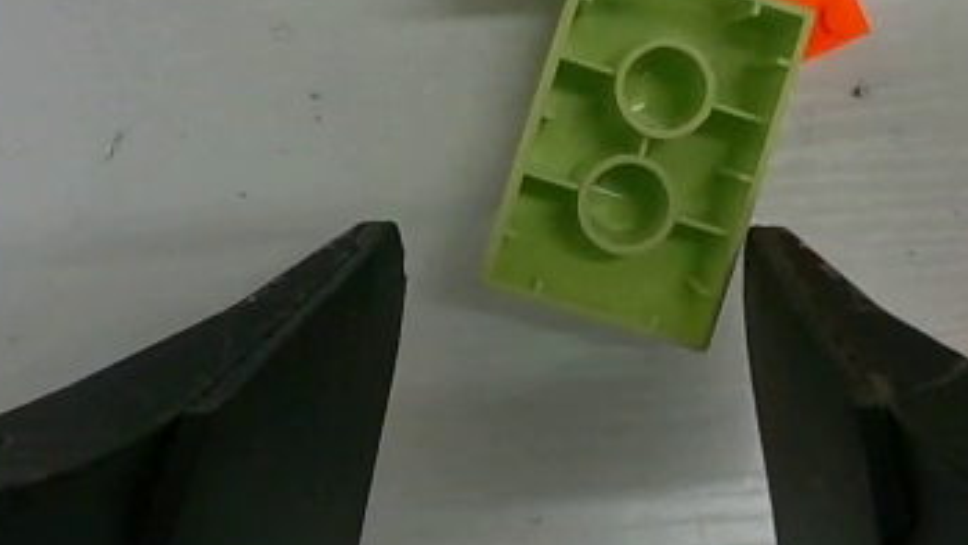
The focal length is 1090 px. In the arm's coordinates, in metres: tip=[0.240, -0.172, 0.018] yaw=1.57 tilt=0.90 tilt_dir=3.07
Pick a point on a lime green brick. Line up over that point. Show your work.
Lime green brick: pixel (673, 62)
Going straight down, the gripper lands at: (586, 249)
Error right in the image ≈ 0.011 m
Error up in the image ≈ 0.025 m
Image right, in the arm's axes = (cos(yaw), sin(yaw)) = (cos(1.57), sin(1.57)) = (0.001, 1.000)
Image up, in the arm's axes = (-sin(yaw), cos(yaw)) = (-1.000, 0.001)
Move = error right * image right + error up * image up = 0.011 * (0.001, 1.000) + 0.025 * (-1.000, 0.001) = (-0.025, 0.011) m
New position = tip + move = (0.240, -0.172) + (-0.025, 0.011) = (0.215, -0.161) m
Distance to move = sqrt((-0.025)^2 + 0.011^2) = 0.027 m
Lined up already (within 0.02 m)? 0.027 >= 0.02, so no
